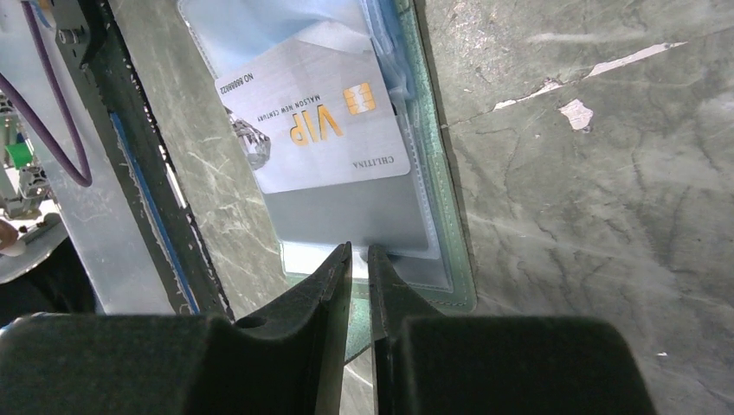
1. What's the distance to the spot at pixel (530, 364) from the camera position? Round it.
3 cm.
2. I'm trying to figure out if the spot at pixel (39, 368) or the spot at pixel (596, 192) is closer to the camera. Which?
The spot at pixel (39, 368).
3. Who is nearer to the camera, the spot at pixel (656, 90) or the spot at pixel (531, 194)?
The spot at pixel (656, 90).
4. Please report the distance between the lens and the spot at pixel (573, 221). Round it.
10 cm.
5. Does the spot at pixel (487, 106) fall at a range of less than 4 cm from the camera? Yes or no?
No.
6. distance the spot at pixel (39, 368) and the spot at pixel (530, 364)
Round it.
4 cm.
